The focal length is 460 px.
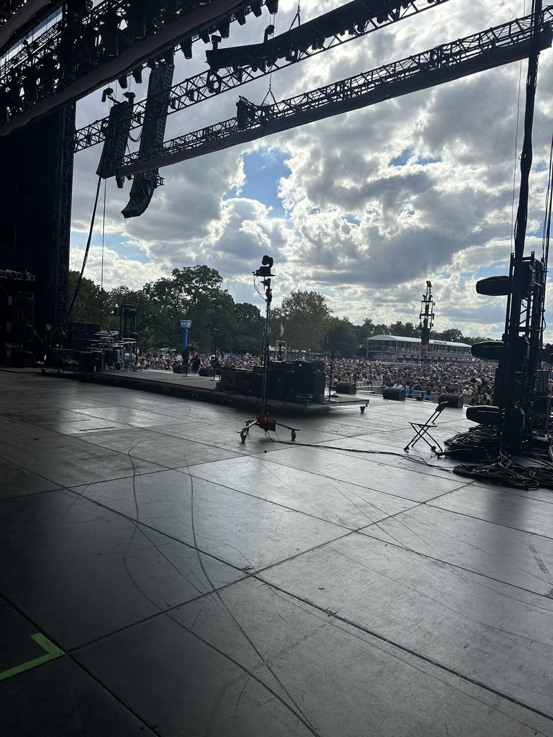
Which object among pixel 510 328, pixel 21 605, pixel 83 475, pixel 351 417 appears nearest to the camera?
pixel 21 605

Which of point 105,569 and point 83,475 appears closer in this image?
point 105,569

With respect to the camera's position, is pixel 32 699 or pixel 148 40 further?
pixel 148 40

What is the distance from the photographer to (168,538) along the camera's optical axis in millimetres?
4352

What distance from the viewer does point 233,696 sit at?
240 centimetres

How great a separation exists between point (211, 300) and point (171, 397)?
44.2m

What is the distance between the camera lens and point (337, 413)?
1391cm

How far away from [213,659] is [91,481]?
4040mm

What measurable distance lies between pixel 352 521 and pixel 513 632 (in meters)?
2.07

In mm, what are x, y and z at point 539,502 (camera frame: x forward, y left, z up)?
(6199, -3553, -1808)

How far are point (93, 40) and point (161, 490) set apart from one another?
13922mm

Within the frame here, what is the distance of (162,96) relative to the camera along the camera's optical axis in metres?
19.0

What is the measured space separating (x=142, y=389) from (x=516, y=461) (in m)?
14.0

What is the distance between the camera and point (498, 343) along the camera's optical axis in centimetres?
972

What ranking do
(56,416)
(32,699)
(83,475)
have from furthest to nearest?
(56,416) → (83,475) → (32,699)

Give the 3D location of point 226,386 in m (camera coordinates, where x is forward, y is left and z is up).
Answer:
(14.88, 1.63, -0.59)

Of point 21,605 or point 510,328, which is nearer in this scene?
point 21,605

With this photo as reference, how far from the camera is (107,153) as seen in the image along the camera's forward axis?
23.2 meters

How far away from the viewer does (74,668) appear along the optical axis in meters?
2.54

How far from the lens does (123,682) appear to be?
8.07 feet

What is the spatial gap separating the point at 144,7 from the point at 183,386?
10859 mm

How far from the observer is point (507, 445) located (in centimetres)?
895

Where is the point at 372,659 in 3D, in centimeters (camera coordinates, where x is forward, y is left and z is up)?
(275, -58, -175)
